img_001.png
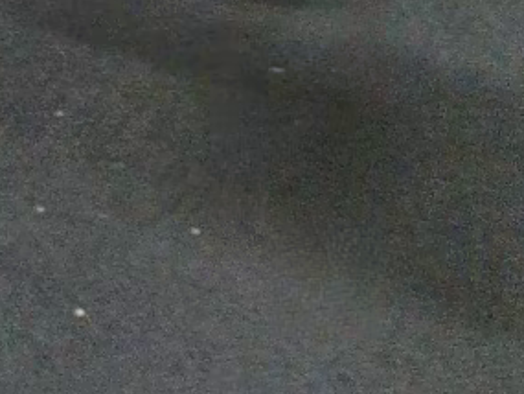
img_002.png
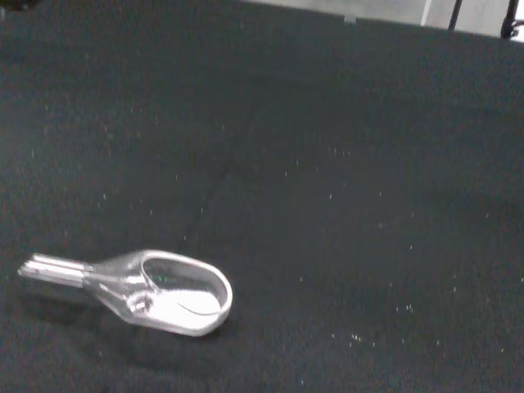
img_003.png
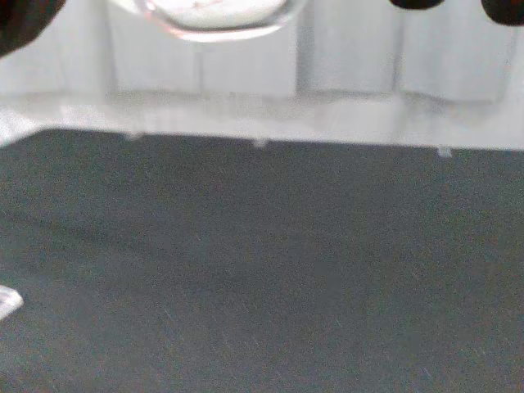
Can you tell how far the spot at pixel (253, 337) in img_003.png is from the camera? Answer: approx. 397 mm
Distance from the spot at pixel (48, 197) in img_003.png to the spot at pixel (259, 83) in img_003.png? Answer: approx. 431 mm
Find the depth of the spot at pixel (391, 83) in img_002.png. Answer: approx. 560 mm
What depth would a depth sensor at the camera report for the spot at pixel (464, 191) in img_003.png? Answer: approx. 612 mm
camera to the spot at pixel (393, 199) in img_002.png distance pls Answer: approx. 363 mm
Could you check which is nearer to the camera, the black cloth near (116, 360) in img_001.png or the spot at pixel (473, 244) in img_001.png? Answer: the black cloth near (116, 360) in img_001.png
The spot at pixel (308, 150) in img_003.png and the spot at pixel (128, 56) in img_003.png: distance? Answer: approx. 439 mm
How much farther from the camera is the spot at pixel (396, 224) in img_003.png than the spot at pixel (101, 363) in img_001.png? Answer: 435 mm
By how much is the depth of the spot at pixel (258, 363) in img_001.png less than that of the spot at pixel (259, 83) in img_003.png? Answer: 803 mm
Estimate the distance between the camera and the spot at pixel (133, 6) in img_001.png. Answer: approx. 159 mm
